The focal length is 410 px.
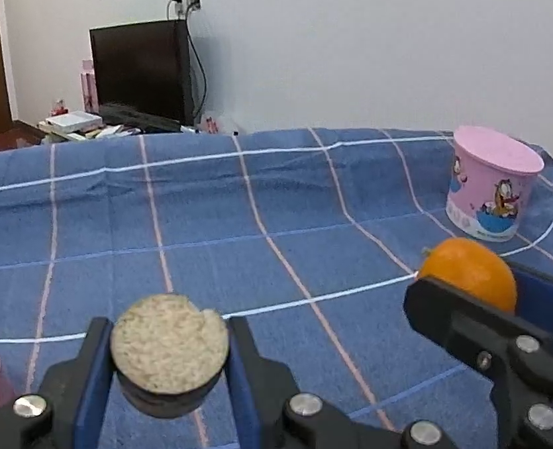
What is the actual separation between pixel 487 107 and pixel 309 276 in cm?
90.3

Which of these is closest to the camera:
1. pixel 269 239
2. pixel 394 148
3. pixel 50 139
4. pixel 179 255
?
pixel 179 255

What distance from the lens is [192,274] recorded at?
0.939 feet

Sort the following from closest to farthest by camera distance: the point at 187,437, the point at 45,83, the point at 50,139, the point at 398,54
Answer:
the point at 187,437 < the point at 398,54 < the point at 50,139 < the point at 45,83

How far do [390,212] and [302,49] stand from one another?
3.367 ft

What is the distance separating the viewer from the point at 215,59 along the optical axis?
1.526 meters

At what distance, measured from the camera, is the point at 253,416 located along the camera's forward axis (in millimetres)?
78

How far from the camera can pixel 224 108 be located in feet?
5.218

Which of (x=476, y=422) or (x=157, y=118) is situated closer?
(x=476, y=422)

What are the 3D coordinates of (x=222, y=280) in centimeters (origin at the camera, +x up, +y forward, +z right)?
(-4.0, 28.3, -3.7)

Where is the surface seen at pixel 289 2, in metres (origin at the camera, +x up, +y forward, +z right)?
(0.731, 1.216, 0.081)

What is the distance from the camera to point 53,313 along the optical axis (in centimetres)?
23.0

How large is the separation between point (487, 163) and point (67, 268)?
1.206 feet

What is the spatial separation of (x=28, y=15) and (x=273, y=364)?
3717mm

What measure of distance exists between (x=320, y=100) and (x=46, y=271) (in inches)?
45.57

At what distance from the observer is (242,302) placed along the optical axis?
262 mm

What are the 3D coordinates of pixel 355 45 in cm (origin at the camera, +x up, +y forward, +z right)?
(52.8, 112.8, 26.3)

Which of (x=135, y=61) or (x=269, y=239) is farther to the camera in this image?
(x=135, y=61)

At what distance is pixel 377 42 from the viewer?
107.7 centimetres

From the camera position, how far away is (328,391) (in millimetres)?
201

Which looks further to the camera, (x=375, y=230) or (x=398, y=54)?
(x=398, y=54)

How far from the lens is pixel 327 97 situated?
126.7cm

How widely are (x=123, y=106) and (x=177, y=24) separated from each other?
0.593 m
